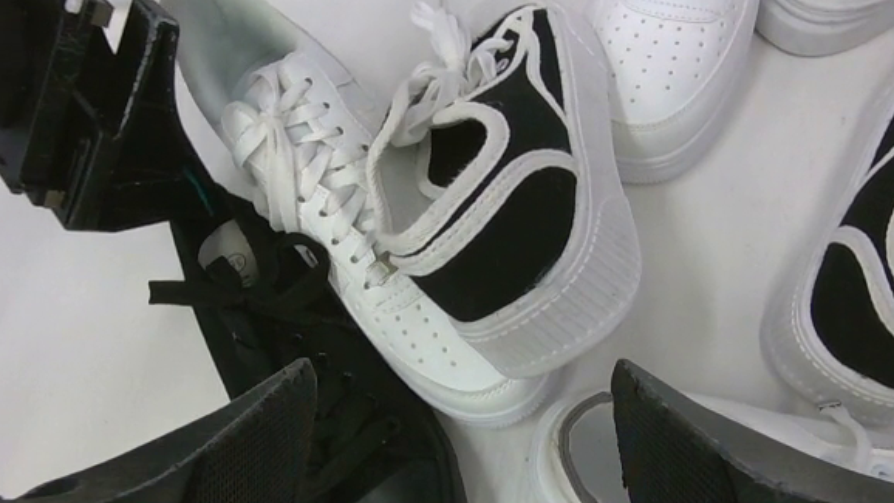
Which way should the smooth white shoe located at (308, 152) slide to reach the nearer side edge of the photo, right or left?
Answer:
left
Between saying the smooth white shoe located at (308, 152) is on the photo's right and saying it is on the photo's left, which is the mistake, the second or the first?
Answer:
the first
